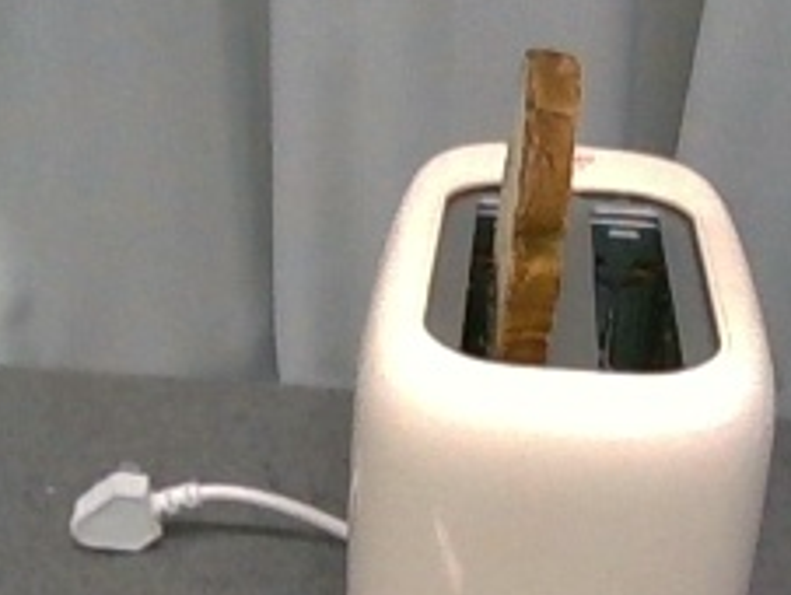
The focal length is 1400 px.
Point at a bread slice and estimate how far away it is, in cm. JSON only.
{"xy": [540, 159], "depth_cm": 38.8}
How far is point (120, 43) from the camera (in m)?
0.649
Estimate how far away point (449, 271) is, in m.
0.466
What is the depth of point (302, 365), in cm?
73.2
